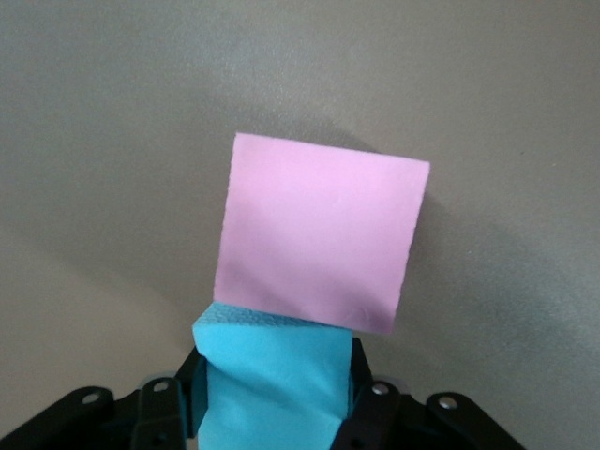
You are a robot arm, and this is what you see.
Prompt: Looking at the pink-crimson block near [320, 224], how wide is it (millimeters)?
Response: Approx. 62 mm

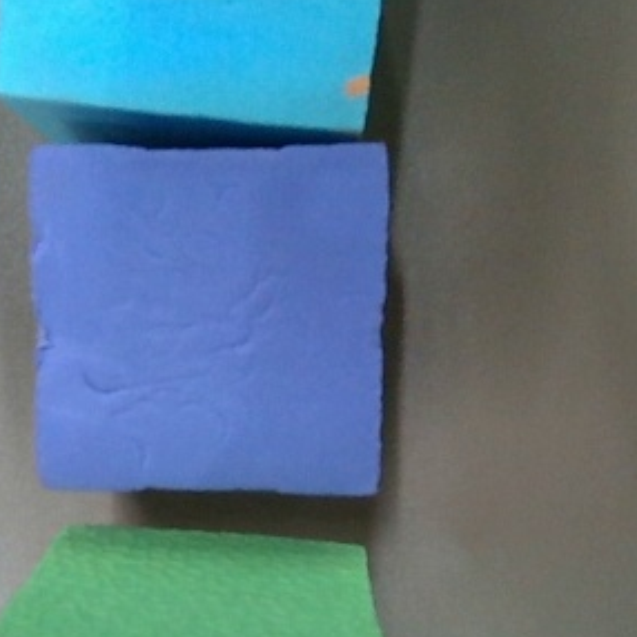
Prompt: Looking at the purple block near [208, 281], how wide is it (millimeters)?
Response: Approx. 58 mm

